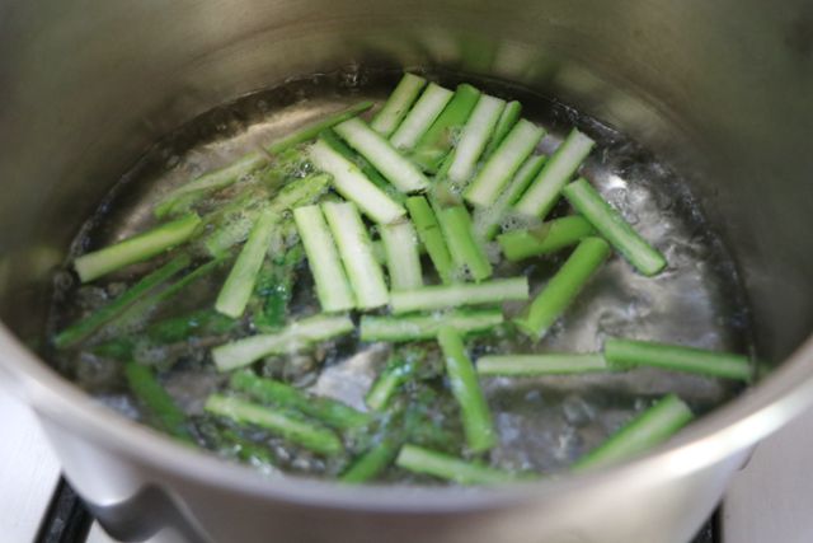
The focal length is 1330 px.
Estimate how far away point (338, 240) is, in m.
0.368
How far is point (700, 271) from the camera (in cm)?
38.4
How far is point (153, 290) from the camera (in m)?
0.367
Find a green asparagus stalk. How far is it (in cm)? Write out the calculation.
Position in the image: (677, 359)
Endpoints: (605, 349), (751, 369)
Size in the image = √((751 − 605)² + (369 − 349)²) = 147 px
True size ≈ 3.8 cm
Depth = focal length × true size / size in the image = 1330 × 3.8 / 147 = 34.4 cm
